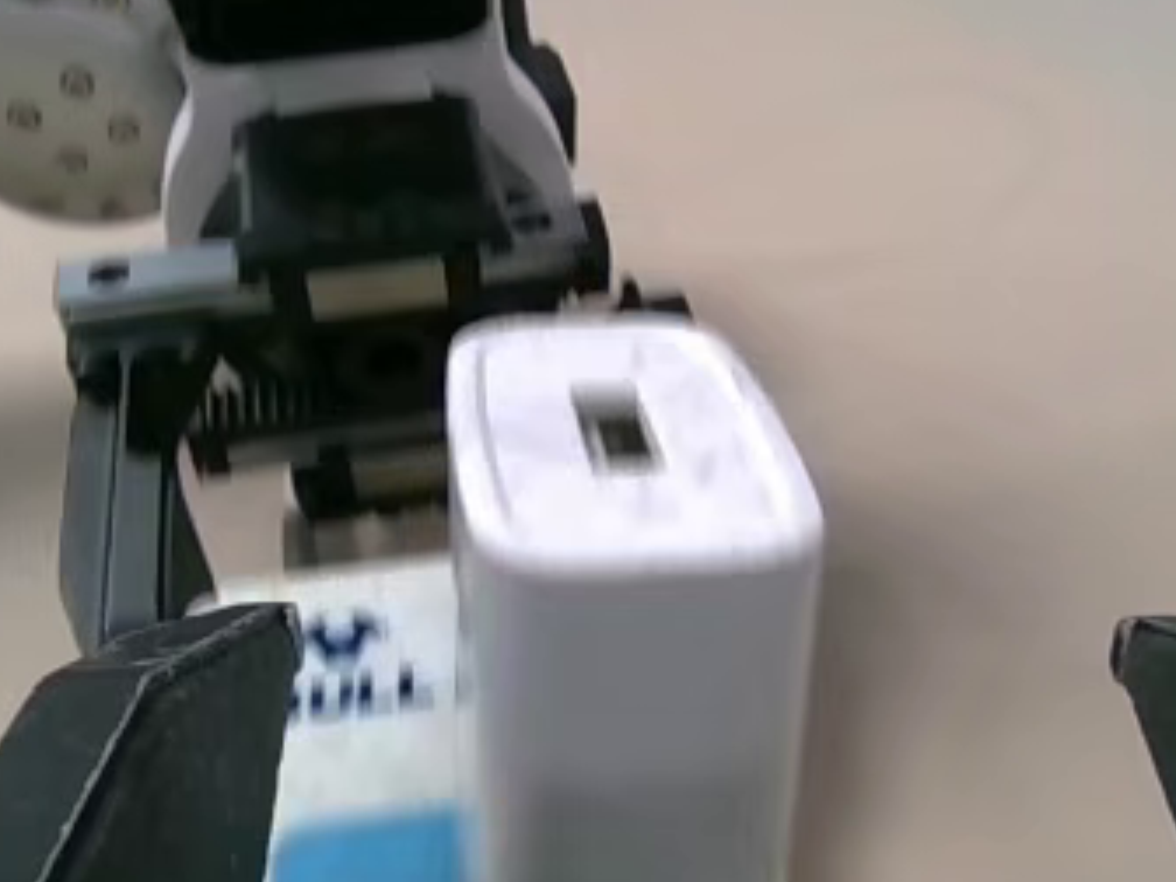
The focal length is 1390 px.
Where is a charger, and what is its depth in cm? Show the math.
Position in the image: (631, 491)
Edges: (472, 708), (808, 697)
Apparent size = √((808 − 472)² + (708 − 697)²) = 336 px
Physical size ≈ 2.4 cm
Depth = focal length × physical size ÷ apparent size = 1390 × 2.4 ÷ 336 = 9.9 cm
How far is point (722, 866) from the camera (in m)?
0.103
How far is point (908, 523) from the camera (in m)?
0.232
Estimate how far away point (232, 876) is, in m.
0.093
